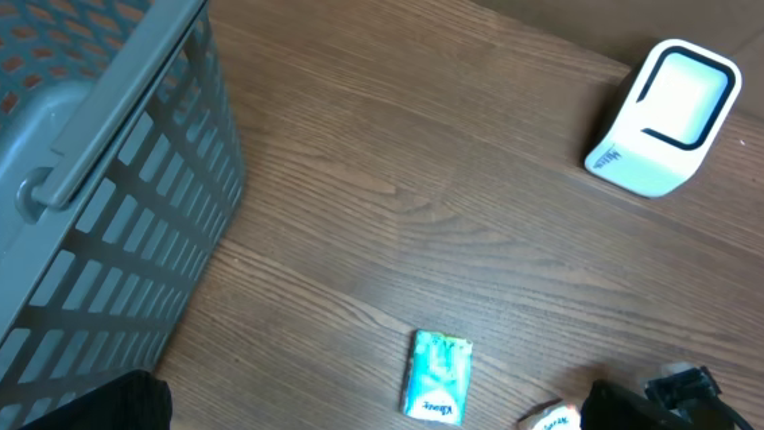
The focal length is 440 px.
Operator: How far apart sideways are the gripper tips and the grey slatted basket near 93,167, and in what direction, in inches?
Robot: 4.1in to the left.
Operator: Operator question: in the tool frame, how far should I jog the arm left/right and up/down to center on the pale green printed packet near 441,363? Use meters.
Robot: The gripper should go 0.061m to the right and 0.193m down.
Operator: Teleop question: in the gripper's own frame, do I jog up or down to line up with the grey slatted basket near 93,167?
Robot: In the tool frame, pointing straight at the grey slatted basket near 93,167 requires the gripper to move up.
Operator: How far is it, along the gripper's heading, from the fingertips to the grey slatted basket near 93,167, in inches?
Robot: Roughly 3.4in.
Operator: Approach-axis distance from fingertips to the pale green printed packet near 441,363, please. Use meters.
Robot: Looks like 0.231m.
